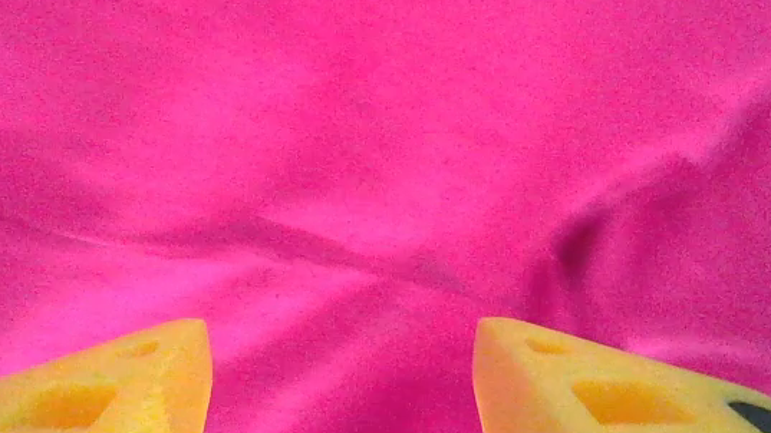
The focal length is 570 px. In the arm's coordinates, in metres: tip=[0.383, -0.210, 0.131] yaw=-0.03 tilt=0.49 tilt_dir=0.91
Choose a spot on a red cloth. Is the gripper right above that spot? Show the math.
Red cloth: pixel (284, 75)
Going straight down, the gripper lands at: (255, 230)
Gap right in the image ≈ 0.012 m
Gap up in the image ≈ 0.049 m
Image right, in the arm's axes = (cos(yaw), sin(yaw)) = (cos(-0.03), sin(-0.03)) = (1.000, -0.030)
Image up, in the arm's axes = (-sin(yaw), cos(yaw)) = (0.030, 1.000)
Move = gap right × image right + gap up × image up = 0.012 × (1.000, -0.030) + 0.049 × (0.030, 1.000) = (0.013, 0.049) m
Goal = tip + move = (0.383, -0.210) + (0.013, 0.049) = (0.396, -0.161) m
Distance to move = √(0.013² + 0.049²) = 0.051 m
Lined up (within 0.02 m)? 0.051 ≥ 0.02, so no
